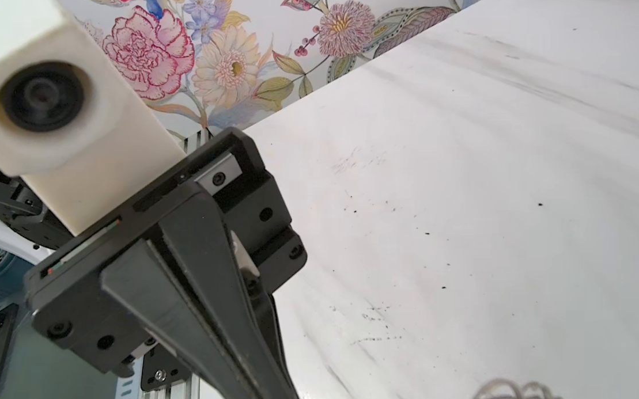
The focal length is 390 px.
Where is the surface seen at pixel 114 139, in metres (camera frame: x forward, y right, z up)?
(0.125, -0.070, 0.019)

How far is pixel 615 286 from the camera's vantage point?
325 millimetres

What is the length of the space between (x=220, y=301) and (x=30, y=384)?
2.009 ft

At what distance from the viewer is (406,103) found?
20.41 inches

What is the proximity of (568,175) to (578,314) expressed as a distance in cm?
12.4

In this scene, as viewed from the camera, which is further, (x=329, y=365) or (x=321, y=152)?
(x=321, y=152)

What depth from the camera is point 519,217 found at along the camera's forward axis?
15.04 inches

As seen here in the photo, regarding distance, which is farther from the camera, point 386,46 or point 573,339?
point 386,46

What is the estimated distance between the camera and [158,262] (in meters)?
0.120

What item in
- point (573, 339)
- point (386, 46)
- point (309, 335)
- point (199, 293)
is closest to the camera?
point (199, 293)

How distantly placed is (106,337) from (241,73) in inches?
21.67

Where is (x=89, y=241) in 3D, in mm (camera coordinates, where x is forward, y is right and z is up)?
(131, -84, -14)

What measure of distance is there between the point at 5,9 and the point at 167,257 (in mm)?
78

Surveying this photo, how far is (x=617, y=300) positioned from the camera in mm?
320

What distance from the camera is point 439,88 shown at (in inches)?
20.02

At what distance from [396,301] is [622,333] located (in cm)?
16.4

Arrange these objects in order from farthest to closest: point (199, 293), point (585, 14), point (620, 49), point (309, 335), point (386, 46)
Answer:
point (386, 46) → point (585, 14) → point (620, 49) → point (309, 335) → point (199, 293)

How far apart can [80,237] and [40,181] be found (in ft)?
0.092

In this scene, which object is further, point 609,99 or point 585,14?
point 585,14

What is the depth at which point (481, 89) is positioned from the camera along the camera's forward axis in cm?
48.3

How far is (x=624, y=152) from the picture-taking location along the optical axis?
379 mm

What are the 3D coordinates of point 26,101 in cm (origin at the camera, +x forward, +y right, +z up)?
(8.4, -6.9, 2.1)

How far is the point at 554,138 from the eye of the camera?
1.353 feet
